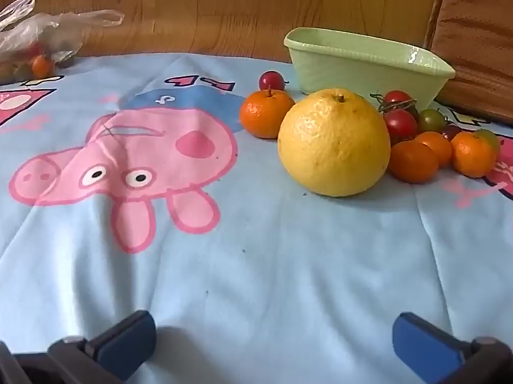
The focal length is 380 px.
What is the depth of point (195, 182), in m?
0.228
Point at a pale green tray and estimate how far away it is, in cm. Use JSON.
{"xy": [361, 64], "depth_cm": 32.1}
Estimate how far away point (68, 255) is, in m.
0.171
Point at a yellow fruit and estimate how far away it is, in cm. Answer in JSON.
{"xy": [333, 137], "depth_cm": 19.8}
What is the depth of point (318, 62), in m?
0.331
